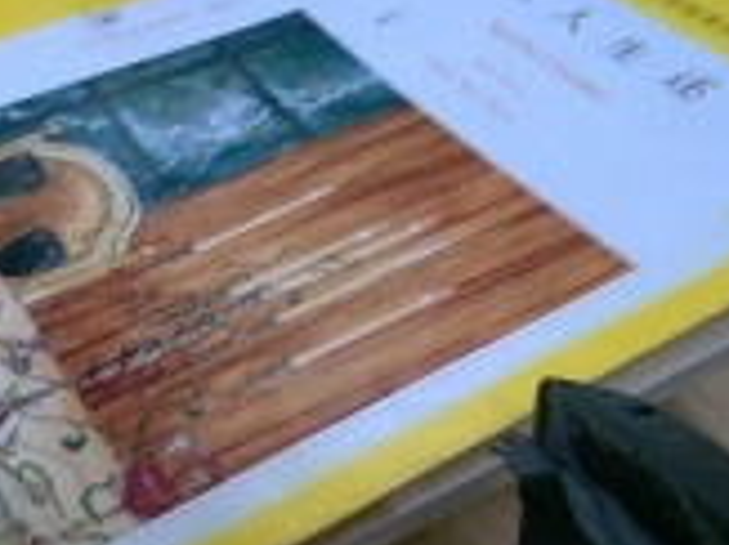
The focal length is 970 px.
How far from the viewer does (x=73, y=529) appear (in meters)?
0.107

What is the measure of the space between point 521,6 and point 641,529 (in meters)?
0.119

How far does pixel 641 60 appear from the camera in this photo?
173mm

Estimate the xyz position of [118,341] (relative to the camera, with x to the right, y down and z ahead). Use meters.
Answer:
(-0.032, 0.009, 0.125)

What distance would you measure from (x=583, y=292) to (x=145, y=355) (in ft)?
0.192

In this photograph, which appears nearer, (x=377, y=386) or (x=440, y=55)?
(x=377, y=386)

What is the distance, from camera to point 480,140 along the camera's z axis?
0.517ft

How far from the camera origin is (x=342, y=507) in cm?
11.3

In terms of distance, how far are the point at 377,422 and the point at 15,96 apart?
0.264 feet

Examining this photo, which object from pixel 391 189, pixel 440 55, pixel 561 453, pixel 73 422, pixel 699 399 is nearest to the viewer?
pixel 561 453

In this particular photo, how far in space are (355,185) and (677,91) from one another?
54 millimetres

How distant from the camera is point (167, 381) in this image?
12.2 centimetres

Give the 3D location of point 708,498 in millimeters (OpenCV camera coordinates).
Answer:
(25, 17, 79)

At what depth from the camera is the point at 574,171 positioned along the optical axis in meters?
0.154

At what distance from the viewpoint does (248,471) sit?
0.115 m

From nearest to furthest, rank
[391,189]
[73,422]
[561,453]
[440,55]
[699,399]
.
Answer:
[561,453] → [73,422] → [391,189] → [440,55] → [699,399]

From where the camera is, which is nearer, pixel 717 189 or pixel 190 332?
pixel 190 332

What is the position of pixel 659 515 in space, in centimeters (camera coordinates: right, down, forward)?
(2.3, 2.0, 8.3)

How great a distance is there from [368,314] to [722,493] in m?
0.060

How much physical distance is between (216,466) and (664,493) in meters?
0.053

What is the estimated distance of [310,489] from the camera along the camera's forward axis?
0.375 feet

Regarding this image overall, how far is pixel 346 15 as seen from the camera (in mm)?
177
